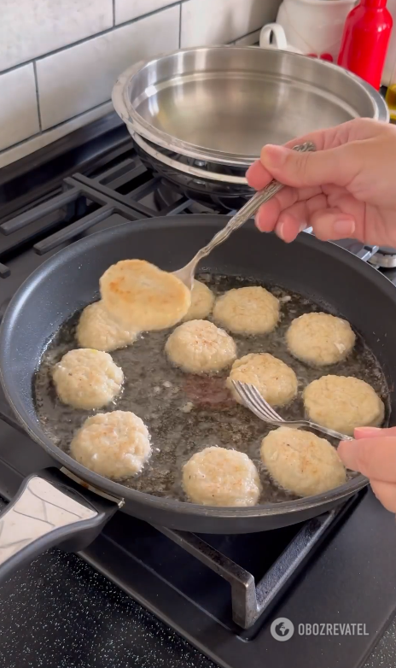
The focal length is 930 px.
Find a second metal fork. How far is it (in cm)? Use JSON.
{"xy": [272, 414], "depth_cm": 64.1}
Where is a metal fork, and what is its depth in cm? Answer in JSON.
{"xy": [235, 222], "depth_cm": 64.1}
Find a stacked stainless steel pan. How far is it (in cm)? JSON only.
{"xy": [230, 110], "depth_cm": 83.3}
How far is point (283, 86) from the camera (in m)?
0.83
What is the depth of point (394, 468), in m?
0.49
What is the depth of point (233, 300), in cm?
72.2
